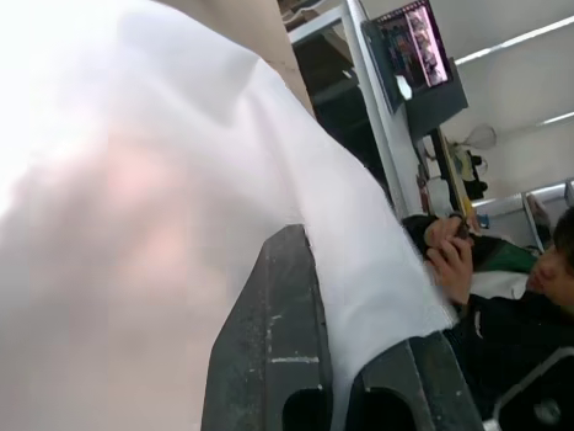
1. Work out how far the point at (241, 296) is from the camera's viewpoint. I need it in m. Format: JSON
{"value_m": 0.071}
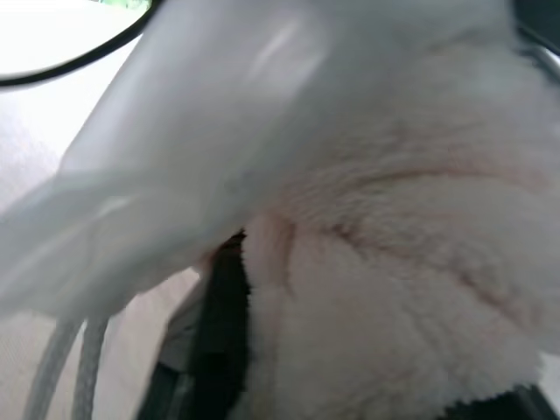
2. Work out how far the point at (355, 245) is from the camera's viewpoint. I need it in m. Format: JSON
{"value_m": 0.062}
